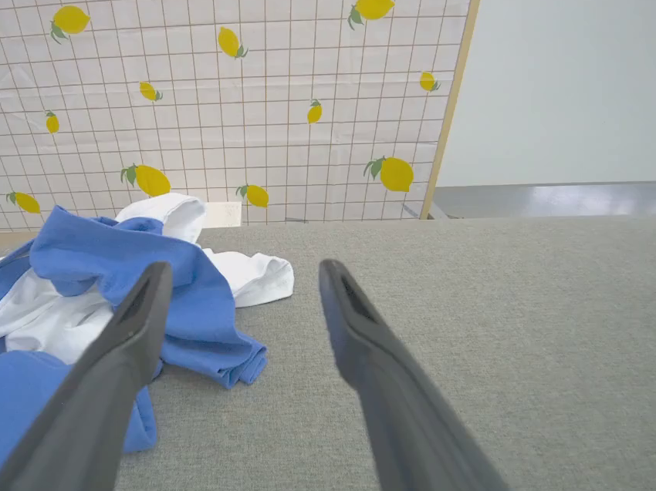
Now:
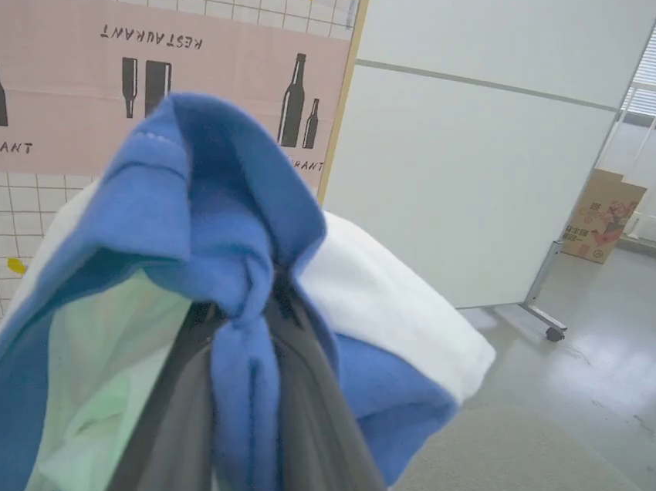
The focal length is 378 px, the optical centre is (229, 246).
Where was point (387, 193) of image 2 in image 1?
[572, 1]
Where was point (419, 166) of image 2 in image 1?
out of view
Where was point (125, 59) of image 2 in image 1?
out of view
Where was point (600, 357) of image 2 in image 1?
out of view
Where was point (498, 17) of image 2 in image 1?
out of view
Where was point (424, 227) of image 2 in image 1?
[624, 53]
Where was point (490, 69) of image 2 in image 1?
out of view
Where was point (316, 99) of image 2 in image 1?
out of view
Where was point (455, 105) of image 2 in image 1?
out of view
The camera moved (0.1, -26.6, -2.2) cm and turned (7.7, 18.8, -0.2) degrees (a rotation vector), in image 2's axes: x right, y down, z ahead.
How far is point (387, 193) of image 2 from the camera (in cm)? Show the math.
Same point in image 1: (572, 1)
Lens distortion: too large to triangulate
Estimated depth ≈ 108.3 cm
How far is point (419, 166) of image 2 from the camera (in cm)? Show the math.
Same point in image 1: out of view, so can't triangulate
Estimated depth ≈ 106.7 cm
